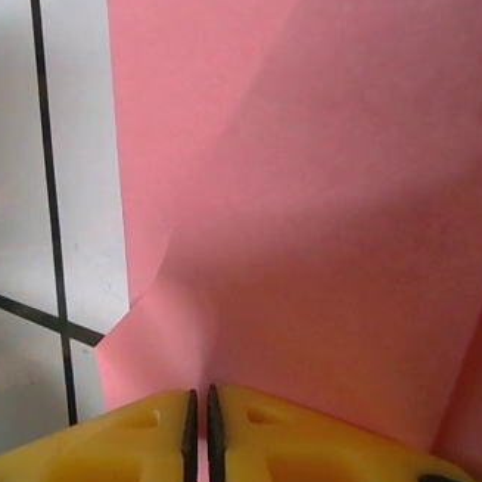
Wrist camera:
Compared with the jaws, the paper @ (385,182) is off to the right.
